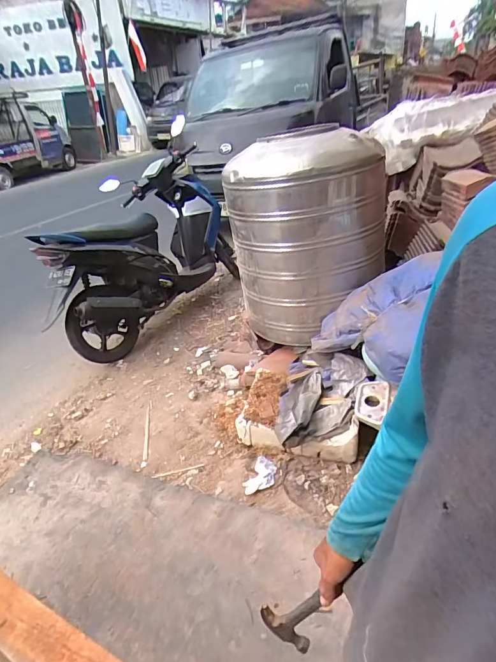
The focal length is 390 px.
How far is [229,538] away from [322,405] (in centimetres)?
66.0

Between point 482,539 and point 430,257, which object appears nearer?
point 482,539

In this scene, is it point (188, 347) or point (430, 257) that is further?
point (188, 347)

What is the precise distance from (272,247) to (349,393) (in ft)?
2.638

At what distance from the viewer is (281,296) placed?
207.1 centimetres

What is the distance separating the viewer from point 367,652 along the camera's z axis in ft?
1.405

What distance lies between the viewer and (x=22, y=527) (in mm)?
1535

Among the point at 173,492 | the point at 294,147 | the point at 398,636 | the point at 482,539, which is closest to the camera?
the point at 482,539

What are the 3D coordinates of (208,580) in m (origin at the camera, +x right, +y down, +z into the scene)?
(-0.130, 0.826, 1.296)

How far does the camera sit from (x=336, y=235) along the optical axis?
1955mm

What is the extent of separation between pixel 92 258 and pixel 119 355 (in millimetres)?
667

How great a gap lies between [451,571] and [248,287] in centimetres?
199.1

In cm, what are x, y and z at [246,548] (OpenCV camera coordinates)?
(-0.6, 76.1, 136.9)

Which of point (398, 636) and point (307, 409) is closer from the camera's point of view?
point (398, 636)

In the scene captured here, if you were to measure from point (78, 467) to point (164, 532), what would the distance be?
0.565 metres

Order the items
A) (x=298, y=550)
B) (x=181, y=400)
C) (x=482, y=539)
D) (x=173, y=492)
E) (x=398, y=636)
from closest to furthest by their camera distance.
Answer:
(x=482, y=539), (x=398, y=636), (x=298, y=550), (x=173, y=492), (x=181, y=400)

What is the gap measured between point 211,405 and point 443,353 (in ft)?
6.036

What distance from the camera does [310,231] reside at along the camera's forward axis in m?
1.937

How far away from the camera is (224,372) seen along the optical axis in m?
2.315

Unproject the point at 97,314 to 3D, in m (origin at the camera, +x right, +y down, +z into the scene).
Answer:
(-0.884, -0.099, 2.292)

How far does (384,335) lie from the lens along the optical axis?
149.3cm

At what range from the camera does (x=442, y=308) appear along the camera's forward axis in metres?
0.282

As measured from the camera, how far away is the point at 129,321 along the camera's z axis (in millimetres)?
2552
